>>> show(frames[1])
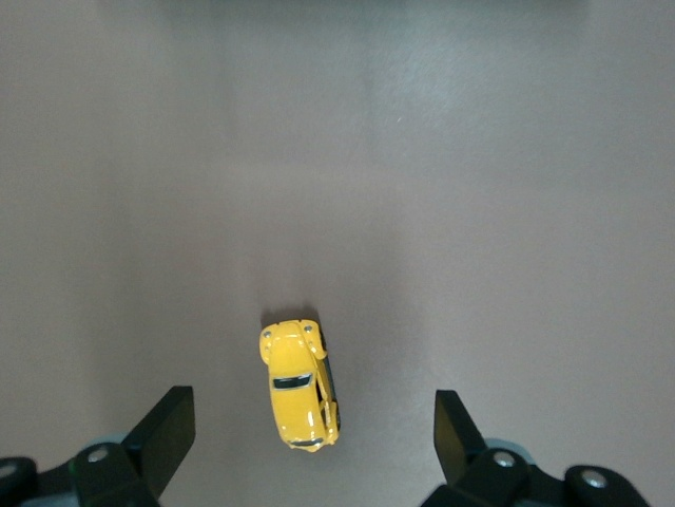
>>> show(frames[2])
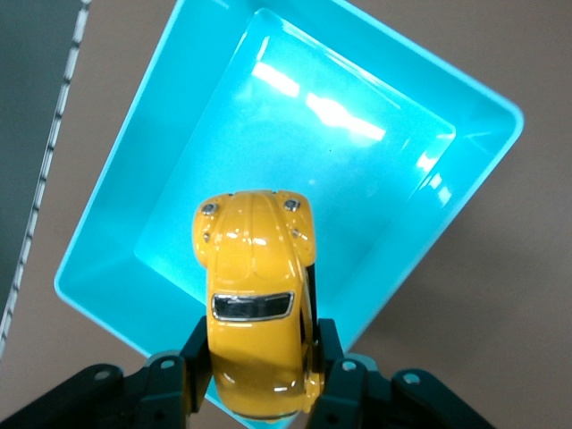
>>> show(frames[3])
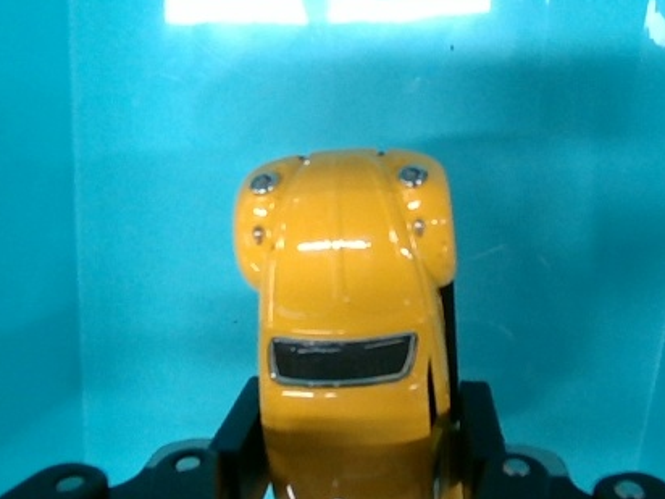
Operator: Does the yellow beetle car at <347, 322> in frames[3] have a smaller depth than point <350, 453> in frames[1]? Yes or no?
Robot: Yes.
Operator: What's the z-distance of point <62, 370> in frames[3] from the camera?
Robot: 25.0 centimetres.
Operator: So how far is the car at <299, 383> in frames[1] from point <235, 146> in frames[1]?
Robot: 18.0 centimetres.
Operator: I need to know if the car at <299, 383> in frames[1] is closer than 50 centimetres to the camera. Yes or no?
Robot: Yes.
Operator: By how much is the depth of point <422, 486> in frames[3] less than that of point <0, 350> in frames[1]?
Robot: 21.5 centimetres.
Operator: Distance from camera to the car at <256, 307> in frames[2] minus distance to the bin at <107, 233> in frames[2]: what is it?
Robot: -20.7 centimetres.
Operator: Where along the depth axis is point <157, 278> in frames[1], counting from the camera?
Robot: 32.4 centimetres.
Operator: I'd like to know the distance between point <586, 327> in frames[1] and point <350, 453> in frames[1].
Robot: 21.0 centimetres.
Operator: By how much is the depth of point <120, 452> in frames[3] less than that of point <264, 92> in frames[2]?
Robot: 6.9 centimetres.
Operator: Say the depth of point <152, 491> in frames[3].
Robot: 11.8 centimetres.
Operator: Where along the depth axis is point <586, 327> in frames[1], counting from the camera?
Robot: 30.1 centimetres.
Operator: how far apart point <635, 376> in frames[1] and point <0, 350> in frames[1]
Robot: 51.7 centimetres.
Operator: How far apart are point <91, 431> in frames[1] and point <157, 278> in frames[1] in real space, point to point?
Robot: 15.9 centimetres.
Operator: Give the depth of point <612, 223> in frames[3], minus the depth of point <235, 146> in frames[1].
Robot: -9.0 centimetres.
